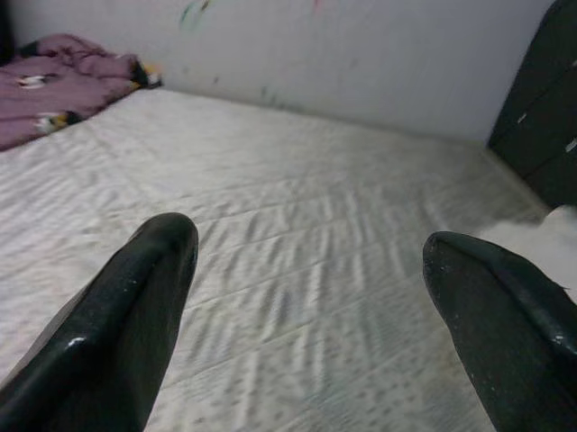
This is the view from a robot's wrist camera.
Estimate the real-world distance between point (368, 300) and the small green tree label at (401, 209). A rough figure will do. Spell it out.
Not found.
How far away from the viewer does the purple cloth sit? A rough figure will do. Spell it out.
One hundred twenty-one centimetres.
